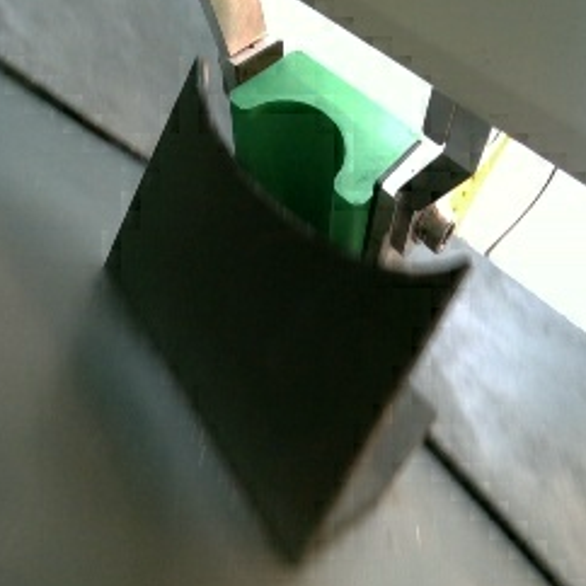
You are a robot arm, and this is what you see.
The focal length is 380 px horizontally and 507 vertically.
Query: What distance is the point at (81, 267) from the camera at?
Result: Roughly 0.143 metres
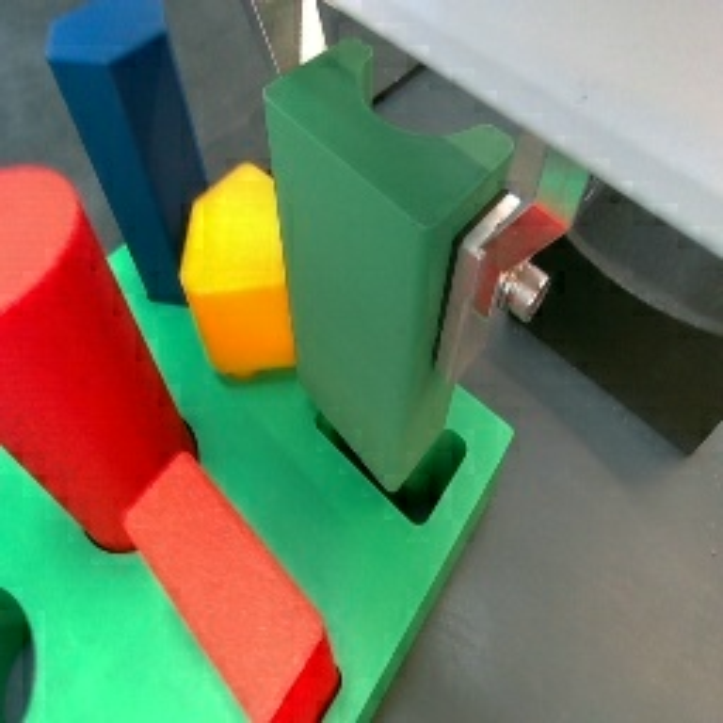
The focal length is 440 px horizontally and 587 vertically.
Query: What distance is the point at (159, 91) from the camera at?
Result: Roughly 0.181 metres
